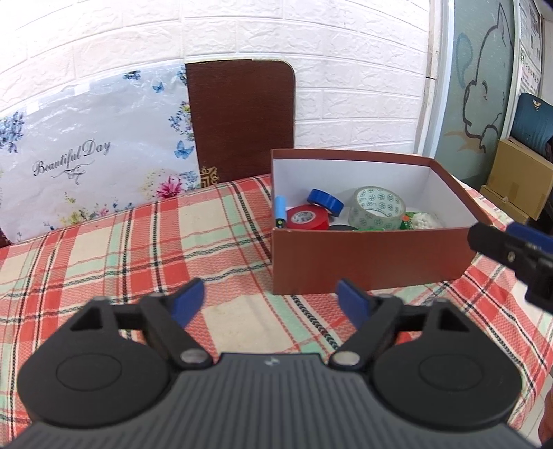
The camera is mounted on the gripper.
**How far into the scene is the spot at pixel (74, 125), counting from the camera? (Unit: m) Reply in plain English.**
The camera is separated from the spot at pixel (74, 125) by 0.316 m.

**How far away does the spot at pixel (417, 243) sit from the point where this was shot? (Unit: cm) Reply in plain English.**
The distance between the lens and the spot at pixel (417, 243) is 23.4 cm.

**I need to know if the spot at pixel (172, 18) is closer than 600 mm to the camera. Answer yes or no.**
Yes

